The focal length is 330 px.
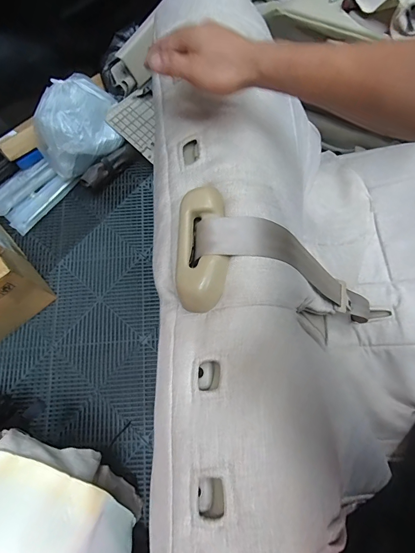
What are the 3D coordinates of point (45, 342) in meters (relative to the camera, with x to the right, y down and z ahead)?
(-0.499, 0.202, 1.004)

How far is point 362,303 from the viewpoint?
2.429ft

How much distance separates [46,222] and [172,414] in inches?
39.18

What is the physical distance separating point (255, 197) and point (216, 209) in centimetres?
5.4

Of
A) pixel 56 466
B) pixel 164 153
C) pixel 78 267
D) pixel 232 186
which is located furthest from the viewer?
pixel 78 267

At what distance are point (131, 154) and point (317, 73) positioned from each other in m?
0.913

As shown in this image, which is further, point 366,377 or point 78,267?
point 78,267

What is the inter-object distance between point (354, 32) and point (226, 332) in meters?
0.818

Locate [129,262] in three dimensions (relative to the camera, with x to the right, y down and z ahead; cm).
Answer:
(-25.5, -4.5, 106.5)

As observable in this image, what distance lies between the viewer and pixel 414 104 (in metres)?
0.285

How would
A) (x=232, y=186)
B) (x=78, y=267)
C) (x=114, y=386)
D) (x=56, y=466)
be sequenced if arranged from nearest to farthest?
(x=232, y=186)
(x=56, y=466)
(x=114, y=386)
(x=78, y=267)

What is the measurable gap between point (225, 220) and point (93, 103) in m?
0.875

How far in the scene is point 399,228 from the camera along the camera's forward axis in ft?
2.859

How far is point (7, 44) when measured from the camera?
1090 millimetres

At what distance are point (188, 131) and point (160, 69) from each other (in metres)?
0.094

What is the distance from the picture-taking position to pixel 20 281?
34.11 inches

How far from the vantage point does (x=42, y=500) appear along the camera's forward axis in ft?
1.878

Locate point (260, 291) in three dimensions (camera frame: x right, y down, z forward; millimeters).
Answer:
(60, 17, 370)

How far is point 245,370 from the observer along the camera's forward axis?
33.7 cm

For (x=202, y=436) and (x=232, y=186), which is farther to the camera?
(x=232, y=186)

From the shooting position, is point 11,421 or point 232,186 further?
point 11,421

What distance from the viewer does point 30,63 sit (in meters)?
1.120

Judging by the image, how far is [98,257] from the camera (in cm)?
108.2
